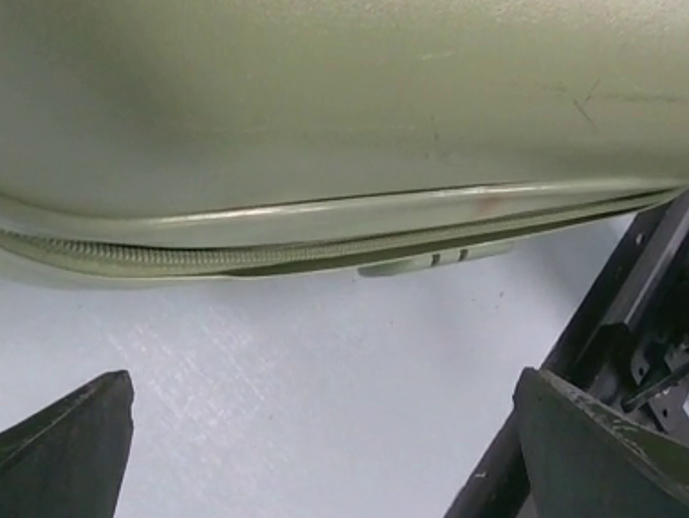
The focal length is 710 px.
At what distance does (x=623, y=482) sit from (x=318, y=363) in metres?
0.248

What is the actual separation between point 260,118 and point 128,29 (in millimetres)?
26

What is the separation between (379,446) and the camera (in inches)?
13.94

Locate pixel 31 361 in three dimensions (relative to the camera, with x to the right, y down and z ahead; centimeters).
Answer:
(-11.9, 4.0, 26.0)

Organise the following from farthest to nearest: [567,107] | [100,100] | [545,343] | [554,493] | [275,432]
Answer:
1. [545,343]
2. [275,432]
3. [567,107]
4. [554,493]
5. [100,100]

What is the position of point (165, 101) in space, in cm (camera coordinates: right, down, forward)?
(-2.6, -2.3, 10.2)

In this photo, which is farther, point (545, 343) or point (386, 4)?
point (545, 343)

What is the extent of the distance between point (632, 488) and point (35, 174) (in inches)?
4.21

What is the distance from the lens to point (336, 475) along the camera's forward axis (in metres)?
0.335

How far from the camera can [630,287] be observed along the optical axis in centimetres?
51.4

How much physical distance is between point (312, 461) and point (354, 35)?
25.7 cm

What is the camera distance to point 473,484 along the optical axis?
391mm

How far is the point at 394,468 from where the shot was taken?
358mm

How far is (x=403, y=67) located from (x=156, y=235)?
67mm

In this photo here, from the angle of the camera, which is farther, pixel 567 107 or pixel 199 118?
pixel 567 107

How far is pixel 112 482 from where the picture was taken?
129 millimetres

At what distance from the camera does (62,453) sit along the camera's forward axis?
0.345 ft

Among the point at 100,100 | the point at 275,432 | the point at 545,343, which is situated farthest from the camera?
the point at 545,343

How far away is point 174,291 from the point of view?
0.984ft

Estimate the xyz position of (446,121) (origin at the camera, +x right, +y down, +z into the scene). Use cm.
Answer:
(2.0, -2.6, 13.2)

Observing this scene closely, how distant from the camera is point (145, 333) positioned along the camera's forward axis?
0.289 meters

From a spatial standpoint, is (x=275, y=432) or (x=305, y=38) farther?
(x=275, y=432)
